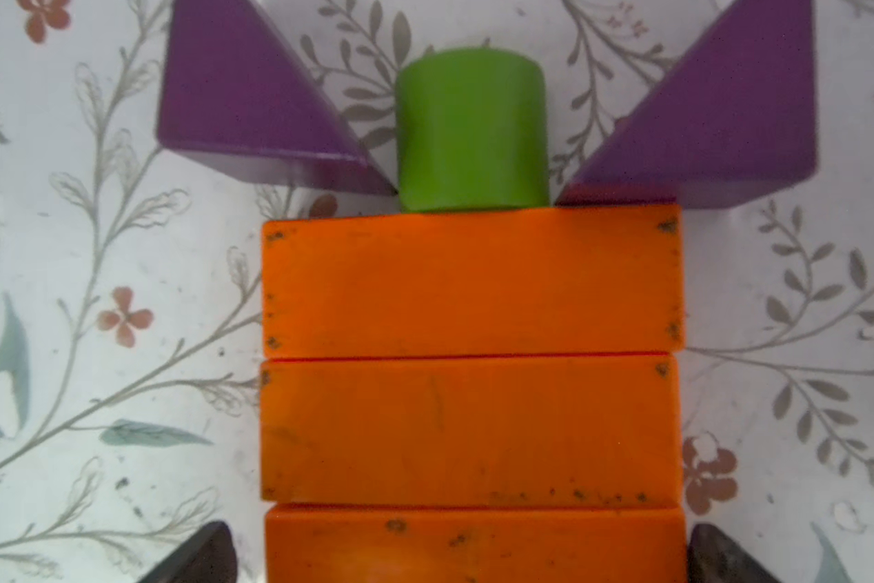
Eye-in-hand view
For the lime-green cylinder at x=471, y=132, the width is 3.3 centimetres.
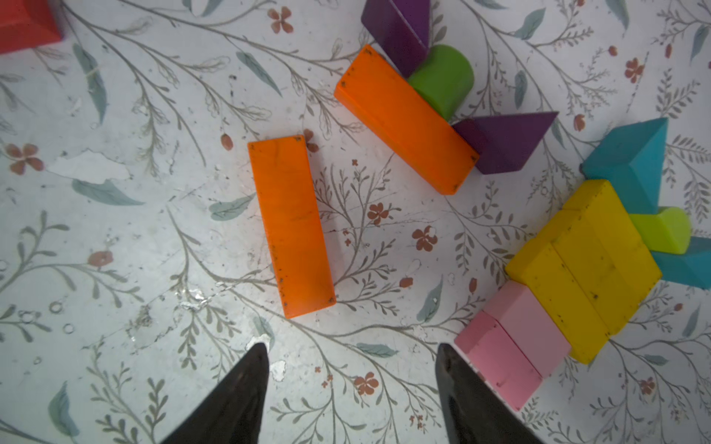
For the orange block at x=291, y=227, the width is 2.9 centimetres.
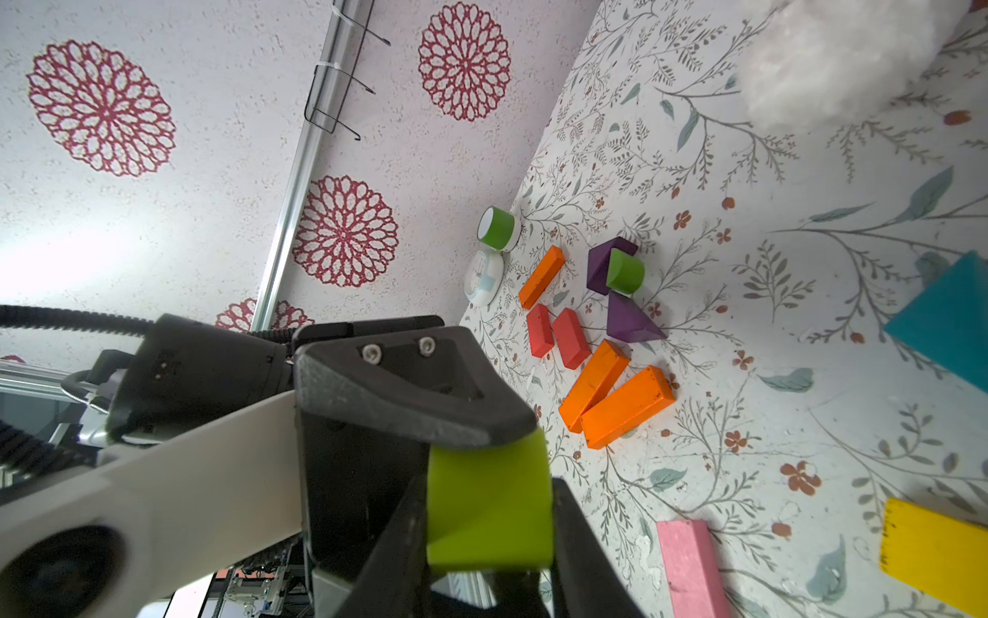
For the lime cylinder at x=488, y=513, the width is 3.0 centimetres.
